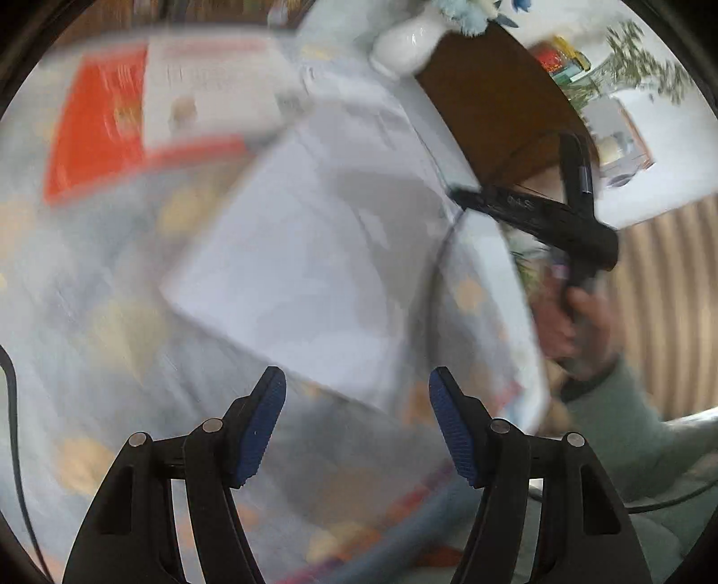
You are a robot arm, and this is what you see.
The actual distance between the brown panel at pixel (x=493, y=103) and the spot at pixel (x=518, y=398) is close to 49.8 centimetres.
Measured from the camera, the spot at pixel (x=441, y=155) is 36.9 centimetres away.
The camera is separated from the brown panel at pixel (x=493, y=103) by 35.7 centimetres.
